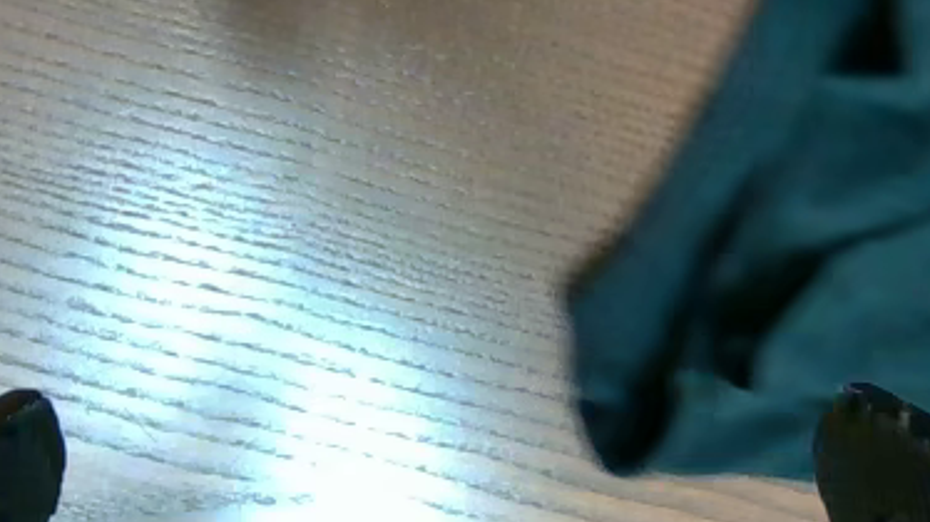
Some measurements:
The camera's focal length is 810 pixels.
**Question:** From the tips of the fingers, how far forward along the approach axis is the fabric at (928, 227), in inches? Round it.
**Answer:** 5 in

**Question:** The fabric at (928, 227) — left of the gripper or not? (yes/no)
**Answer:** no

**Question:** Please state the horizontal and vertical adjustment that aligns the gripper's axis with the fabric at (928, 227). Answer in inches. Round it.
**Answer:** 6 in right, 2 in down

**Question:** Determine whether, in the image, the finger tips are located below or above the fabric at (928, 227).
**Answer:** below

